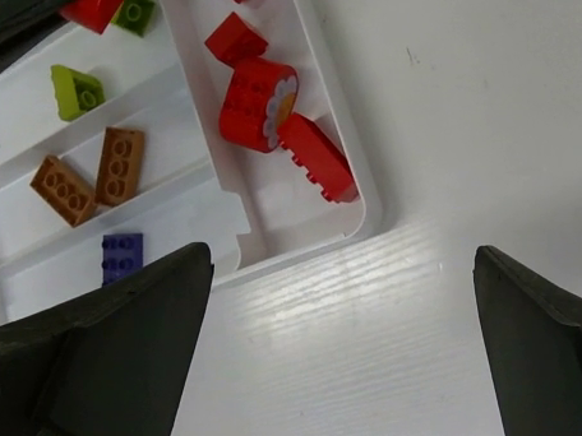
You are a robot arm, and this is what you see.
Query: Are my fingertips within 8.6in of the dark blue lego at (123, 259)?
A: No
B: Yes
Result: A: No
Query: Please tell me the depth of the small orange-brown block at (72, 196) as seen from the camera.
A: 15.8in
B: 32.8in
Result: A: 15.8in
Query: Is the lime green lego at (81, 93) further left than the gripper is?
A: No
B: Yes
Result: B: Yes
Query: Which way must you shift to be aligned with the small orange-brown block at (72, 196): left or right?
A: right
B: left
Result: B: left
Query: Approach-axis distance from fingertips to the lime green lego at (81, 93), please.
A: 5.2in
B: 9.5in
Result: B: 9.5in
